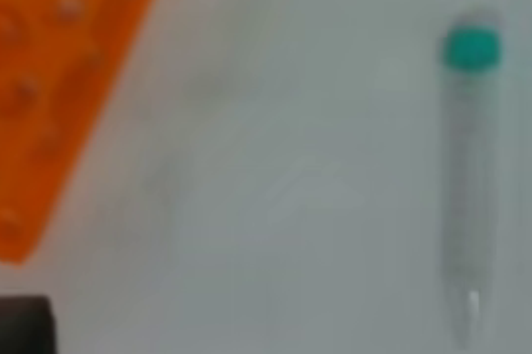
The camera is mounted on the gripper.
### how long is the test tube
12.7 centimeters

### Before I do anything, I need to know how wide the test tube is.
1.9 centimeters

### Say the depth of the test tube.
43.6 centimeters

